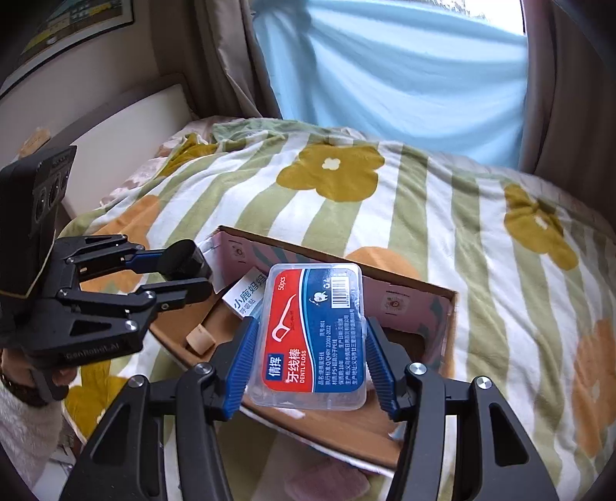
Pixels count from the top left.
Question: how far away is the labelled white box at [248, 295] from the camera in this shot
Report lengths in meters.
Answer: 0.306 m

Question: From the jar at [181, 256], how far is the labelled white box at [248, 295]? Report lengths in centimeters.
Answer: 16.3 cm

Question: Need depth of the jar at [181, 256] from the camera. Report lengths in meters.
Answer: 0.150 m

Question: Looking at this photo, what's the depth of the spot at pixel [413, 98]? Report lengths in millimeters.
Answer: 670 mm

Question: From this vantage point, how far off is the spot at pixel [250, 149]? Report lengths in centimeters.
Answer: 61.5 cm

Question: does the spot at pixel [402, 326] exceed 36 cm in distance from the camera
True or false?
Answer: False

